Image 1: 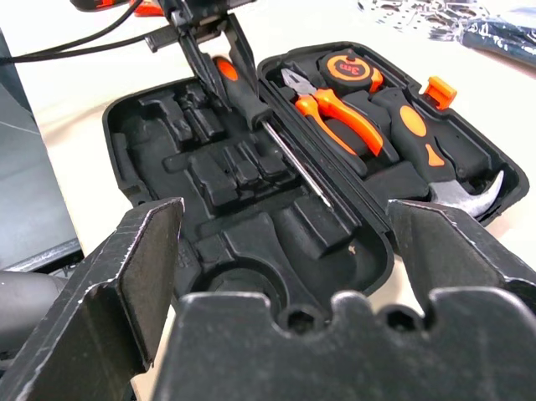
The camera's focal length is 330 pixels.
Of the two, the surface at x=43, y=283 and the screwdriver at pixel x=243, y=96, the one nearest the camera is the screwdriver at pixel x=243, y=96.
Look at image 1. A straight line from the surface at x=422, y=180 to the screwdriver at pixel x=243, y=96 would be 15.7 cm long.
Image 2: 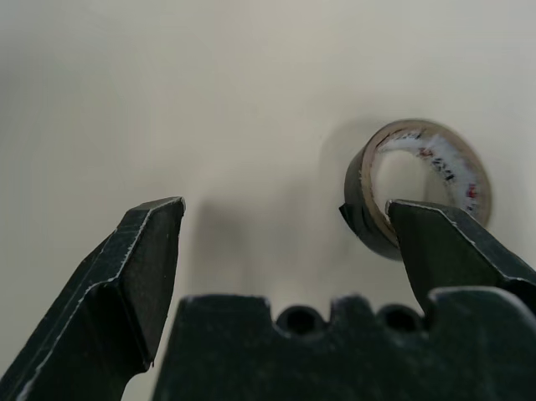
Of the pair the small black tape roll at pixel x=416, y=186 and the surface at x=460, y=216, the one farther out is the small black tape roll at pixel x=416, y=186.
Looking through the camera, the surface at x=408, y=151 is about 13.3 cm away.
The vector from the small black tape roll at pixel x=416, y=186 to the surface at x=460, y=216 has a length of 5.8 cm.
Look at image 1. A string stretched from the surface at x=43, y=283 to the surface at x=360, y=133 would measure 39.5 cm.
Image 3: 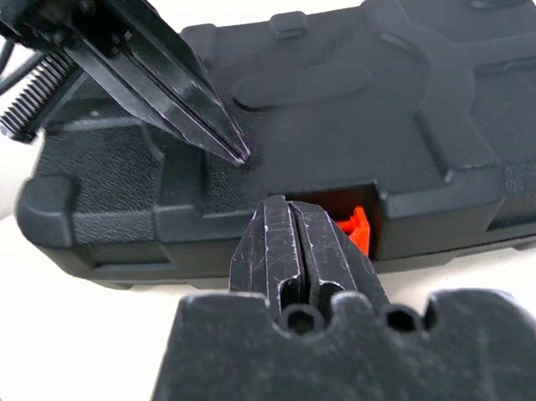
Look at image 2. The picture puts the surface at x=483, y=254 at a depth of 6.4 cm.
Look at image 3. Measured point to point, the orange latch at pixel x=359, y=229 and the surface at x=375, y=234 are 0.9 cm apart.
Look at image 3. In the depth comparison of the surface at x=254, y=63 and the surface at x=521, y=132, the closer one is the surface at x=521, y=132.
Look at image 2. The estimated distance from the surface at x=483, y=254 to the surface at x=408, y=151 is 7.7 cm.
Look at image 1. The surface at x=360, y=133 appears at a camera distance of 29.2 cm.
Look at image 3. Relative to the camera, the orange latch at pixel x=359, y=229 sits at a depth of 11.9 cm.
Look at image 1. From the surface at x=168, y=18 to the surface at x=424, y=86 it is 27.1 cm.
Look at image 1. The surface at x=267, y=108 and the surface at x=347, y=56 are 13.0 cm apart.
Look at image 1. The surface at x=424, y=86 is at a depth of 36.4 cm.
